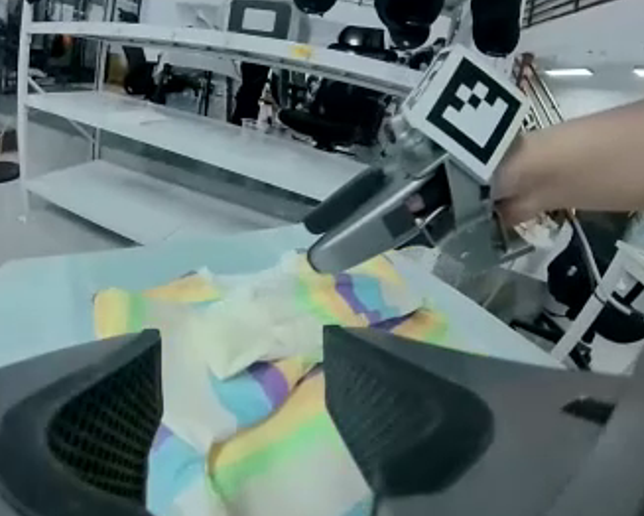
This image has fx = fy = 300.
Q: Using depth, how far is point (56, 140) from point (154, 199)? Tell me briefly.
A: Close to 3.9 feet.
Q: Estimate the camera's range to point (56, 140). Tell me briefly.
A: It's 4.9 feet away.
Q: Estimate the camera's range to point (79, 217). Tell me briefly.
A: About 4.2 feet from the camera.
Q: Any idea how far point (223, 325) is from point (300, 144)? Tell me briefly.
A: Best guess: 4.2 feet.
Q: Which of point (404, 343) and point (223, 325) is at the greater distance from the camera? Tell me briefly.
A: My answer is point (223, 325).
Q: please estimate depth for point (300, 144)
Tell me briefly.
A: Its depth is about 4.6 feet.
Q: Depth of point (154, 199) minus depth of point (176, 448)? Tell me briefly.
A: About 3.9 feet.
